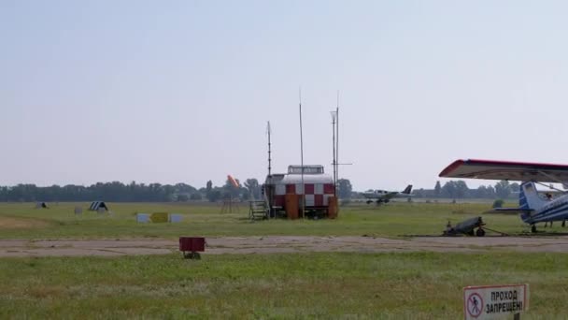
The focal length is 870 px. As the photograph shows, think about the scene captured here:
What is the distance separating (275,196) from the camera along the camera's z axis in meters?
62.5

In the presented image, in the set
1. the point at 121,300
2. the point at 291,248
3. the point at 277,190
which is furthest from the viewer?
the point at 277,190

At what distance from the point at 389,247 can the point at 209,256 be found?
664 cm

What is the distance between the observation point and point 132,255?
21750mm

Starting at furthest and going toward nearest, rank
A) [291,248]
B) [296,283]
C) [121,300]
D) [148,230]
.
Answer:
1. [148,230]
2. [291,248]
3. [296,283]
4. [121,300]

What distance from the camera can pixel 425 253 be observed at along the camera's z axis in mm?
23328

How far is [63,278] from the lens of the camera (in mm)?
16469

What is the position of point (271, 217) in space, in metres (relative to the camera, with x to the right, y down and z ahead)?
(-0.89, 4.04, 60.97)

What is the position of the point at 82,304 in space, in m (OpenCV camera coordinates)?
(-3.01, 2.16, 12.94)

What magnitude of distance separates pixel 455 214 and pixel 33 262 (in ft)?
203

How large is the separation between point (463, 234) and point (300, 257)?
16.4 metres

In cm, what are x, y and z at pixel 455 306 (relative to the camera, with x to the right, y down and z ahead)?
(258, 220, 1302)

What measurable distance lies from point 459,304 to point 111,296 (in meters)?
5.49

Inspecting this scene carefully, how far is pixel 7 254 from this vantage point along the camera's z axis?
22.2 m

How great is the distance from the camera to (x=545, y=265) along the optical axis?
790 inches

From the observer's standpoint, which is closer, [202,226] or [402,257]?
[402,257]

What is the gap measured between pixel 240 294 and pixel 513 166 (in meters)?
25.8

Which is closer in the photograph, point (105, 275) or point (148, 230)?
point (105, 275)

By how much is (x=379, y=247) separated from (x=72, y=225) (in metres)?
23.9

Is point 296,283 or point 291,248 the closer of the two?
point 296,283

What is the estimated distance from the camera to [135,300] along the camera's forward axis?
13.3m

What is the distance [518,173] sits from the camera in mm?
39344

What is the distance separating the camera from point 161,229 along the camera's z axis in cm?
3959
